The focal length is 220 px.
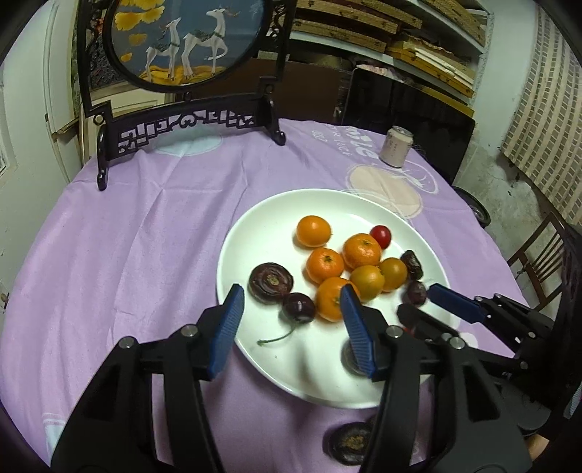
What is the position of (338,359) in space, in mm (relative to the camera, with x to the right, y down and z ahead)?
(43, 115, 172)

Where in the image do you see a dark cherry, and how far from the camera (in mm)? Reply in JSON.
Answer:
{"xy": [299, 307], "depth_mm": 177}

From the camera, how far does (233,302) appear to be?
10.6 cm

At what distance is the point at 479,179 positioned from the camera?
44.51 inches

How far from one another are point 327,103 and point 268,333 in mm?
1139

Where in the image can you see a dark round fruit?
[348,442]

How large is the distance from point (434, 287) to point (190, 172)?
371 millimetres

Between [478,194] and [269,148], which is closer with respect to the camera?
[269,148]

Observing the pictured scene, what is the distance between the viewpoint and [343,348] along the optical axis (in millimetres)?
181

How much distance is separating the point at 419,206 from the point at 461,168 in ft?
4.591

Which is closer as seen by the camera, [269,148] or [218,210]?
[218,210]

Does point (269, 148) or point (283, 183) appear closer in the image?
point (283, 183)

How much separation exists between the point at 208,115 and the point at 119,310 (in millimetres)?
387

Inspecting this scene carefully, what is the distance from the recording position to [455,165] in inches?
48.07

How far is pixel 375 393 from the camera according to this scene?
0.453ft

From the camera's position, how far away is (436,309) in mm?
202

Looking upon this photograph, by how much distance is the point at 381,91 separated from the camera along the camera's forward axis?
91.3 centimetres

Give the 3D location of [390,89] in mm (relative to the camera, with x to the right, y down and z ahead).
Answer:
(513, -731, 902)

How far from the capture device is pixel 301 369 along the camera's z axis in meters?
0.159
